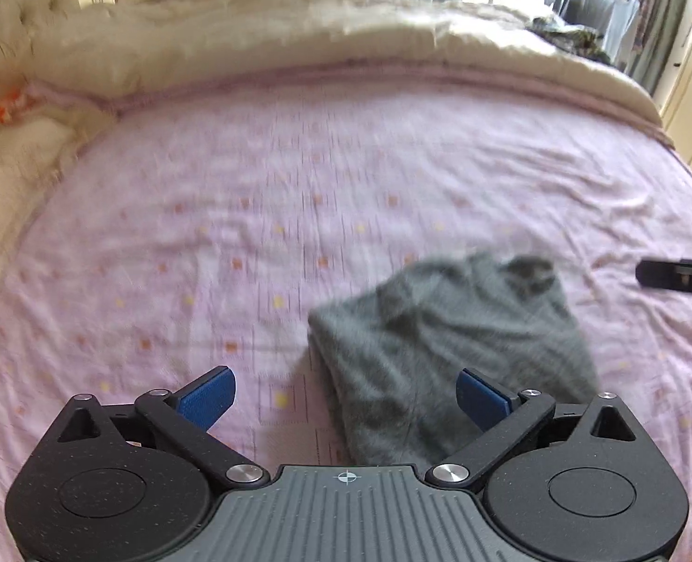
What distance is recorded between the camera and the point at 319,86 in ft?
1.849

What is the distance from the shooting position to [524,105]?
0.579 metres

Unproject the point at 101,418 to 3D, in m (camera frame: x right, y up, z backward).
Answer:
(-0.064, -0.035, -0.069)

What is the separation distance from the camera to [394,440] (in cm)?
21.0

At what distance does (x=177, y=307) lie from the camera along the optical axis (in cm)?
27.5

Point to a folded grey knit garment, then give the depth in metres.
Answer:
(449,348), 0.252 metres

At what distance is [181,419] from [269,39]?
67.5 centimetres

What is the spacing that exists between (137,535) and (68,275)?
1.221 feet

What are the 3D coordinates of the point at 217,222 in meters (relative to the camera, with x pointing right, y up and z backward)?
(-0.131, 0.060, -0.337)

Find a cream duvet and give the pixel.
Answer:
(327, 39)

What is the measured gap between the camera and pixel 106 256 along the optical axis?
308 millimetres

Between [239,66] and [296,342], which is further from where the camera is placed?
[239,66]

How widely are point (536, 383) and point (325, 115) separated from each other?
0.452 m

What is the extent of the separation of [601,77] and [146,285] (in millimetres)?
1063

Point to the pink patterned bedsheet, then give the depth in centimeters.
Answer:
(304, 203), 35.8 centimeters

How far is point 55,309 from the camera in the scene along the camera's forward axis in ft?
0.873

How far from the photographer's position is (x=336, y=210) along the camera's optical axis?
354 millimetres

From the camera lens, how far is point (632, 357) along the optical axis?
25.1 centimetres

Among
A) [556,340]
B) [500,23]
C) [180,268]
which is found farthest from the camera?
[500,23]

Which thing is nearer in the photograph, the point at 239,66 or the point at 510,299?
the point at 510,299
